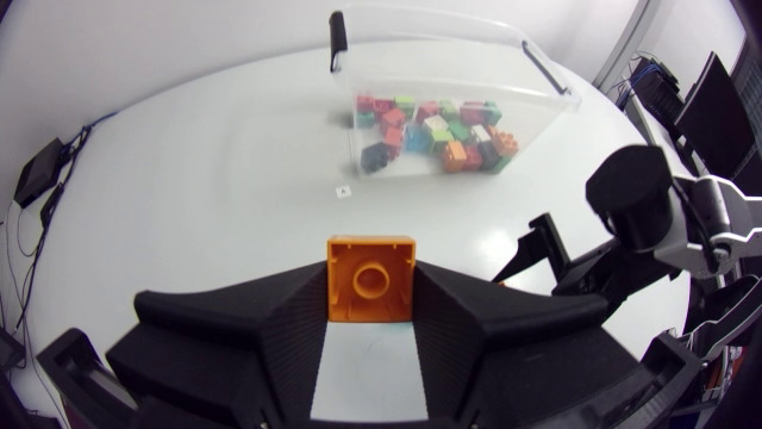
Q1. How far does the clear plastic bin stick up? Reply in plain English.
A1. The clear plastic bin rises 17.9 centimeters from the table.

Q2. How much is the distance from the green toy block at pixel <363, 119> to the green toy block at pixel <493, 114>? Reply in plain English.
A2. The estimated distance from the green toy block at pixel <493, 114> to the green toy block at pixel <363, 119> is 14.0 centimeters.

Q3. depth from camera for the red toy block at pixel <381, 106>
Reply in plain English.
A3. The distance from the camera to the red toy block at pixel <381, 106> is 23.9 centimeters.

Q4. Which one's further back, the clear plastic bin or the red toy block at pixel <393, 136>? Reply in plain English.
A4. Of the clear plastic bin and the red toy block at pixel <393, 136>, the one with the larger depth is the red toy block.

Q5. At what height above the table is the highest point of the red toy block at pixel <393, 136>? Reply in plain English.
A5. Measured up from the table, the highest point of the red toy block at pixel <393, 136> is at 9.4 centimeters.

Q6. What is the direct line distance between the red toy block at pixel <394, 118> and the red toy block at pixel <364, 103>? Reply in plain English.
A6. In the real scene, the red toy block at pixel <394, 118> and the red toy block at pixel <364, 103> are separated by 3.8 centimeters, point to point.

